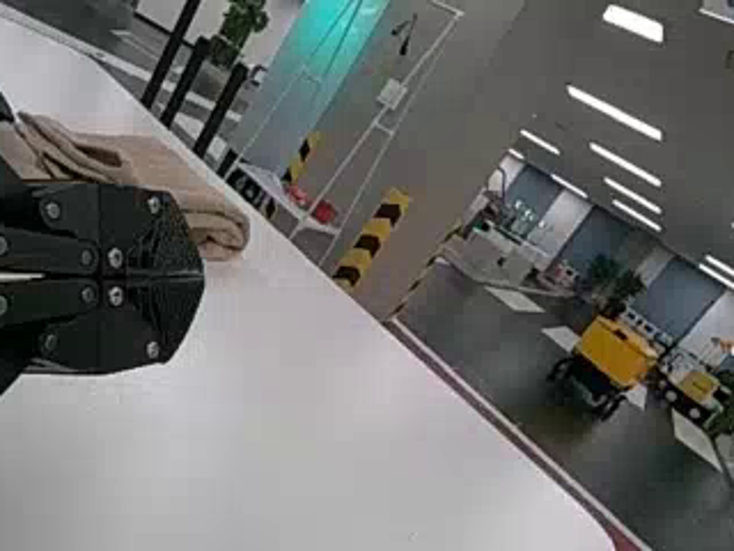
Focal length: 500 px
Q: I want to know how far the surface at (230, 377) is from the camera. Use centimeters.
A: Approx. 38.5 cm
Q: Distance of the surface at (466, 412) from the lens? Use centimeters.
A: Approx. 56.2 cm
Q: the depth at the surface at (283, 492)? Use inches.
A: Approx. 12.3 in
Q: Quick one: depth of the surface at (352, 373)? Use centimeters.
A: Approx. 49.3 cm
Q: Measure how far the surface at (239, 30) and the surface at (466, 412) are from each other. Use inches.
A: Approx. 366.1 in
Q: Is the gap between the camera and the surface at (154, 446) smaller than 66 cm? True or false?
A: True
